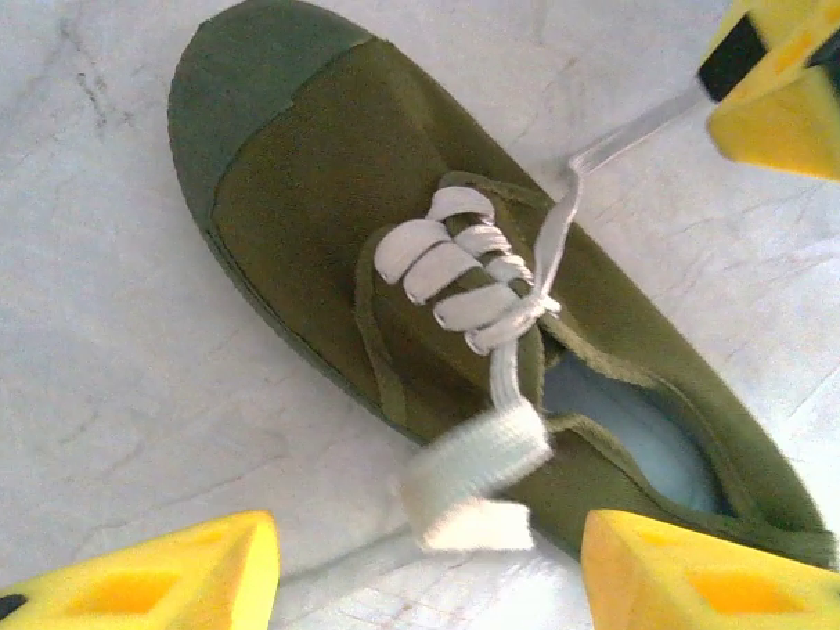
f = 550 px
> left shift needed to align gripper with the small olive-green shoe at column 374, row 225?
yes
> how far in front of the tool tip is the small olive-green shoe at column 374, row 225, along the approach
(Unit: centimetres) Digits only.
9.0
